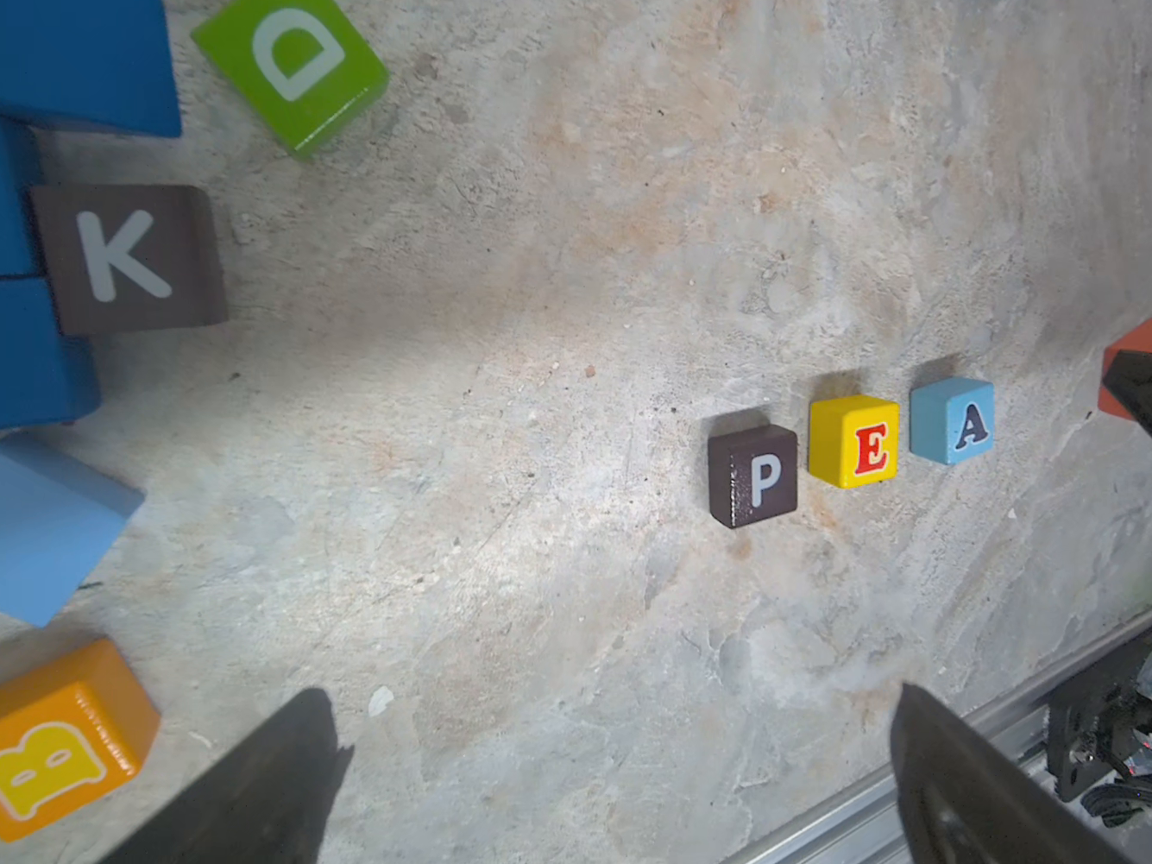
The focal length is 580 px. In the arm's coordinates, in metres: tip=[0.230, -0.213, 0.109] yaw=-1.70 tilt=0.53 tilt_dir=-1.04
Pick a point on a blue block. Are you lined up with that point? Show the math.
Blue block: at (51, 36)
Spot straight below the gripper: (487, 504)
Gap right in the image ≈ -0.085 m
Gap up in the image ≈ 0.110 m
Image right, in the arm's axes = (cos(yaw), sin(yaw)) = (cos(-1.70), sin(-1.70)) = (-0.129, -0.992)
Image up, in the arm's axes = (-sin(yaw), cos(yaw)) = (0.992, -0.129)
Move = gap right * image right + gap up * image up = -0.085 * (-0.129, -0.992) + 0.110 * (0.992, -0.129) = (0.120, 0.070) m
New position = tip + move = (0.230, -0.213) + (0.120, 0.070) = (0.350, -0.143) m
Length of the move = sqrt(0.120^2 + 0.070^2) = 0.139 m
Lined up (within 0.02 m)? 0.139 >= 0.02, so no
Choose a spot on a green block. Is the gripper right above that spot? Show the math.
Green block: at (281, 40)
Spot straight below the gripper: (487, 504)
Gap right in the image ≈ -0.045 m
Gap up in the image ≈ 0.115 m
Image right, in the arm's axes = (cos(yaw), sin(yaw)) = (cos(-1.70), sin(-1.70)) = (-0.129, -0.992)
Image up, in the arm's axes = (-sin(yaw), cos(yaw)) = (0.992, -0.129)
Move = gap right * image right + gap up * image up = -0.045 * (-0.129, -0.992) + 0.115 * (0.992, -0.129) = (0.120, 0.030) m
New position = tip + move = (0.230, -0.213) + (0.120, 0.030) = (0.350, -0.183) m
Length of the move = sqrt(0.120^2 + 0.030^2) = 0.124 m
Lined up (within 0.02 m)? 0.124 >= 0.02, so no
